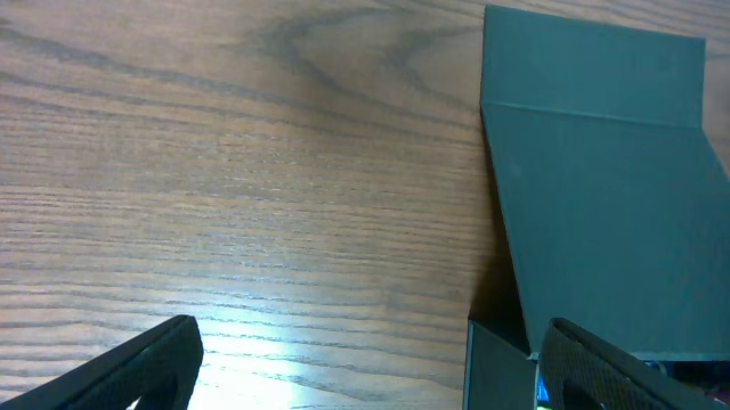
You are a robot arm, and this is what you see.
From where the picture was taken, the surface at (x=624, y=344) is about 21 cm away.
Relative to the camera, the surface at (x=208, y=30) sits at a depth of 25 cm.
The 3D distance between the surface at (x=399, y=82) and the surface at (x=645, y=181) comes to 20 cm.
In camera coordinates, the surface at (x=365, y=174) has a depth of 27 cm.
The surface at (x=399, y=82) sits 28 cm from the camera.
The estimated distance from the surface at (x=624, y=344) to the surface at (x=208, y=30) is 33 cm.
Comparing the surface at (x=252, y=317) and the surface at (x=630, y=347), the smaller distance from the camera belongs to the surface at (x=630, y=347).
